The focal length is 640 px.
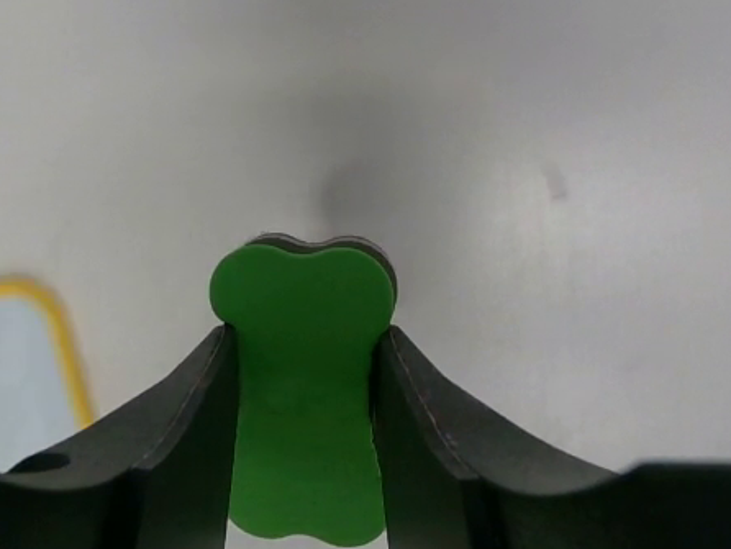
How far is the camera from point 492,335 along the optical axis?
22.5cm

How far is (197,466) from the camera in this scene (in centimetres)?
8.8

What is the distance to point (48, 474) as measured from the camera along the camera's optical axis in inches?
2.60

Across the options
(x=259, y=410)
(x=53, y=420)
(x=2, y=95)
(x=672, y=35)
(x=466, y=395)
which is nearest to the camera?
(x=466, y=395)

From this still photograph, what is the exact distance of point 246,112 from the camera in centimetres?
21.6

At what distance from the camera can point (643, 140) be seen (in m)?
0.207

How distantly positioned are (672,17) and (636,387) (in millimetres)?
119

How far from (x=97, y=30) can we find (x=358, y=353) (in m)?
0.154

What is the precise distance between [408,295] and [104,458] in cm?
15.8

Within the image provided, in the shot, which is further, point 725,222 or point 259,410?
point 725,222

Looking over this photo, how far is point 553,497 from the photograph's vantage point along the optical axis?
43mm

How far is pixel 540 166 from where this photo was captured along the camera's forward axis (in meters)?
0.211

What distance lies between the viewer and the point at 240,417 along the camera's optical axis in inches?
5.85

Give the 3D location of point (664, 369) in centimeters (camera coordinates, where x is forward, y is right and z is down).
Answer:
(22.3, 10.0, 3.2)

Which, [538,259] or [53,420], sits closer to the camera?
[538,259]

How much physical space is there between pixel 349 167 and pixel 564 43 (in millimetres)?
77

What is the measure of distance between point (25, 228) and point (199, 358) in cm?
15.4

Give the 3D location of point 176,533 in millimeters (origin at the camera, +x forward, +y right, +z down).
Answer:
(75, -23, 31)

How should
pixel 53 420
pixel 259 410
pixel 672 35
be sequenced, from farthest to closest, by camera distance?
pixel 53 420
pixel 672 35
pixel 259 410

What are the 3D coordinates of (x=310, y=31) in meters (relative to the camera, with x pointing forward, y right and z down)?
(0.209, -0.018, -0.080)

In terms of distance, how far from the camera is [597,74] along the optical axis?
0.204m

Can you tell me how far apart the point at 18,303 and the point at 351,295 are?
164 millimetres

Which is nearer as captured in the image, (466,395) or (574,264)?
(466,395)
